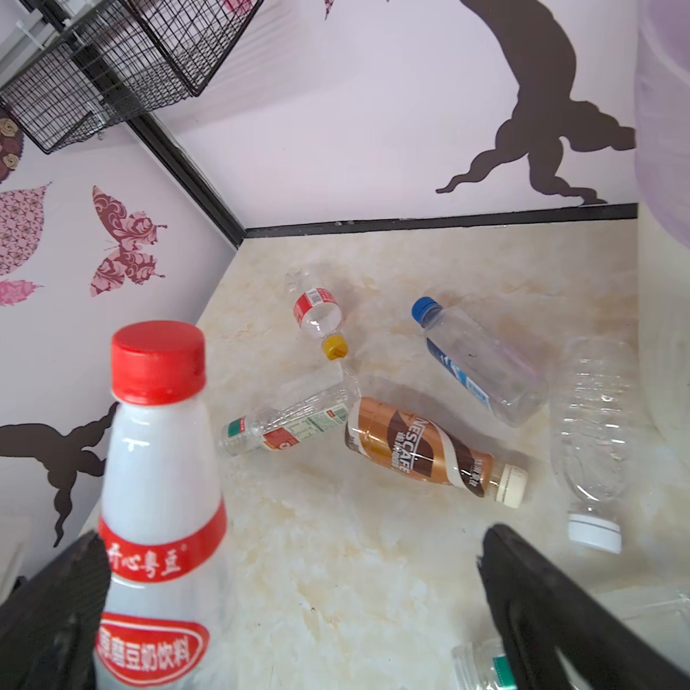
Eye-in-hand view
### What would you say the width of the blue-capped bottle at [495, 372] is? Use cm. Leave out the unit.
5.5

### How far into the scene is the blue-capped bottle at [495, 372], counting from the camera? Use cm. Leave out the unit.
36.5

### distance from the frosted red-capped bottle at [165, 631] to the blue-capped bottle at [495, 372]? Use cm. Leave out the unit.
33.4

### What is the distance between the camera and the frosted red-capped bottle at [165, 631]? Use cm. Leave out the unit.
13.4

